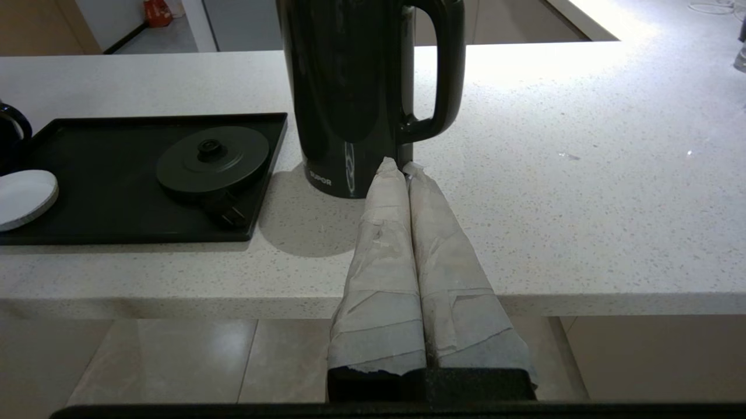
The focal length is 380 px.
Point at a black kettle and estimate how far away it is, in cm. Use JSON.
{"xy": [348, 36], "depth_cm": 30.8}
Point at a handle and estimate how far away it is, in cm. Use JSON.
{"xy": [451, 35], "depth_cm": 29.3}
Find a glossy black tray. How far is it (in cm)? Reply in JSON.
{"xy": [99, 152], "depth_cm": 50.6}
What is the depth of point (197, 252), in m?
0.382
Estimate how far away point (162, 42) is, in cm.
326.0
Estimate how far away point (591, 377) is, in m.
1.007
